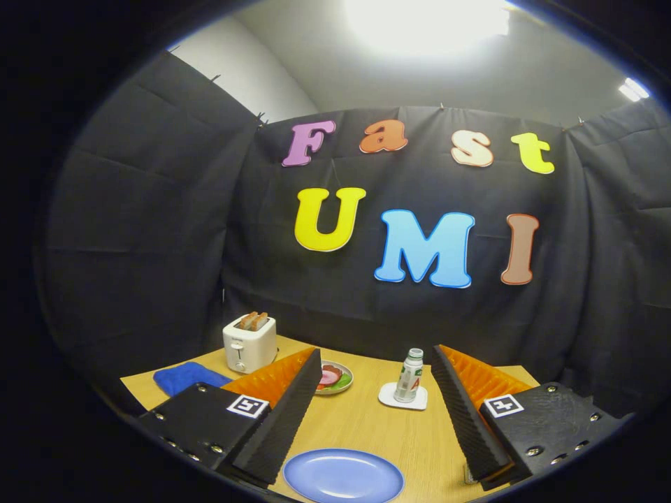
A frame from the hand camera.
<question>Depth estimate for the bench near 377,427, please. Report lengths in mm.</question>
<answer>366 mm</answer>
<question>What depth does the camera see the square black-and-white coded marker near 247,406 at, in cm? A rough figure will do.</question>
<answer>6 cm</answer>
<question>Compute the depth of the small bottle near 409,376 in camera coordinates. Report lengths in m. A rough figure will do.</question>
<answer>0.46 m</answer>
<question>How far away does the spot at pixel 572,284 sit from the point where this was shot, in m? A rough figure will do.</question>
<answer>0.50 m</answer>
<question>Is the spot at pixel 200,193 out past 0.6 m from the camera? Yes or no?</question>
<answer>yes</answer>
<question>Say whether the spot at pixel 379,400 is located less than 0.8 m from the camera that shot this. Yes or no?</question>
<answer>yes</answer>
